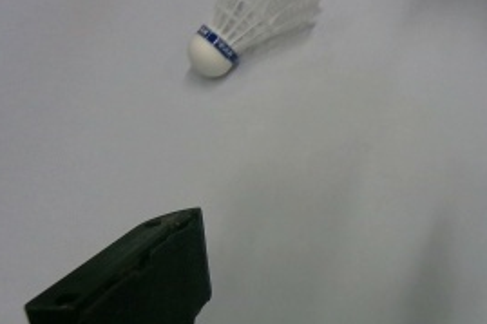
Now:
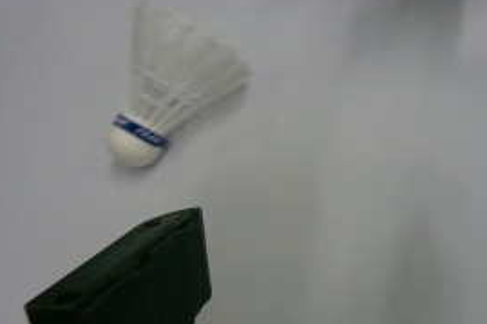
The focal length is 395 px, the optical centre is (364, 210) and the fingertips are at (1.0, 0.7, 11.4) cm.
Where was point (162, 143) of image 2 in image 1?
[234, 58]
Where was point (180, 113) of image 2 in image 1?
[253, 34]
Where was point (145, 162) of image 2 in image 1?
[217, 73]
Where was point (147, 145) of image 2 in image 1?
[222, 57]
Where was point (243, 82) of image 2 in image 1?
[312, 20]
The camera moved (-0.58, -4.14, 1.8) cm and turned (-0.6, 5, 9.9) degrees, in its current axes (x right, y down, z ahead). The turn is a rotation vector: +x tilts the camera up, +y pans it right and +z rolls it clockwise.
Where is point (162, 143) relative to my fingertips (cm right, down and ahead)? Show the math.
In image 1: (234, 58)
Lens distortion: small
Without the rotation = (234, 58) rotated by (0.6, -5, -9.9) degrees = (168, 76)
Disparity in y = 76 - 143 = -67 px
Pixels from centre = 76 - 210 = -134 px
Depth = (focal length * move down - pixels from centre * move ahead) / disparity = (395 * (-4.14) - (-134) * 1.8) / (-67) = (-1635.3 - (-241.2)) / (-67) = -1394.1 / (-67) = 20.8 cm
Right of the camera = (x - centre x) * depth / focal length = (162 - 364) * 20.8 / 395 = -10.6 cm
Down from the camera = (y - centre y) * depth / focal length = (143 - 210) * 20.8 / 395 = -3.5 cm
Offset = (right, down, depth) - fingertips = (-10.6, -3.5, 20.8) - (1.0, 0.7, 11.4) = (-11.6, -4.2, 9.4) cm
Between the fingers? no
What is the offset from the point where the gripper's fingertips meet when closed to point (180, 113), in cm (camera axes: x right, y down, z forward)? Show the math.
In image 1: (253, 34)
Lens distortion: small
Without the rotation = (253, 34) rotated by (0.6, -5, -9.9) degrees = (184, 49)
Disparity in y = 49 - 113 = -64 px
Pixels from centre = 49 - 210 = -161 px
Depth = (focal length * move down - pixels from centre * move ahead) / disparity = (395 * (-4.14) - (-161) * 1.8) / (-64) = (-1635.3 - (-289.8)) / (-64) = -1345.5 / (-64) = 21.0 cm
Right of the camera = (x - centre x) * depth / focal length = (180 - 364) * 21.0 / 395 = -9.8 cm
Down from the camera = (y - centre y) * depth / focal length = (113 - 210) * 21.0 / 395 = -5.2 cm
Offset = (right, down, depth) - fingertips = (-9.8, -5.2, 21.0) - (1.0, 0.7, 11.4) = (-10.8, -5.9, 9.6) cm
Between the fingers? no
